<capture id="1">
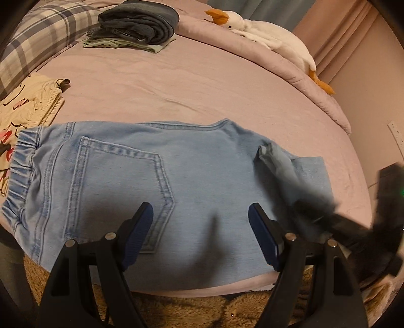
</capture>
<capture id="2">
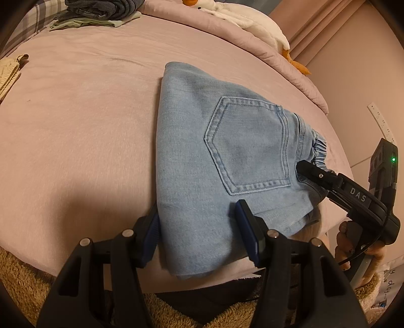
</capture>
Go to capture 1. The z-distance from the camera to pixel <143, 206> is 10.0 cm.
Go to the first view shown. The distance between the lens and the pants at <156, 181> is 14.8 cm.
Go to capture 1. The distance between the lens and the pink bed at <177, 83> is 26.1 cm.
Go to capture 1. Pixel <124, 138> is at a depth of 14.5 cm.
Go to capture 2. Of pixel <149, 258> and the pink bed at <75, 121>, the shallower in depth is pixel <149, 258>.
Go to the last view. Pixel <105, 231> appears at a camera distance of 8.5 cm.
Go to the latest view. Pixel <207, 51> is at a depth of 30.9 cm.
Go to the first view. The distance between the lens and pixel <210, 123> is 23.7 cm.
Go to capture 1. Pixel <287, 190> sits 18.2 cm from the camera.
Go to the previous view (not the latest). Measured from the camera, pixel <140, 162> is 14.6 cm away.
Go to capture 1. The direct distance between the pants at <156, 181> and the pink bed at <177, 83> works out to 20.4 cm.
